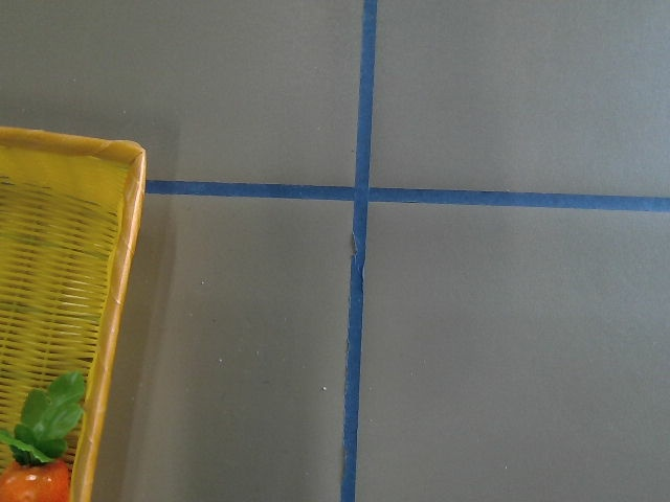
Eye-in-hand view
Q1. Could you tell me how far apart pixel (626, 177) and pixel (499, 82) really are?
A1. around 11.3 cm

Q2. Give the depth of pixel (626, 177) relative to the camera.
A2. around 34.4 cm

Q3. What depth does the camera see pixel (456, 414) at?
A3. around 34.0 cm

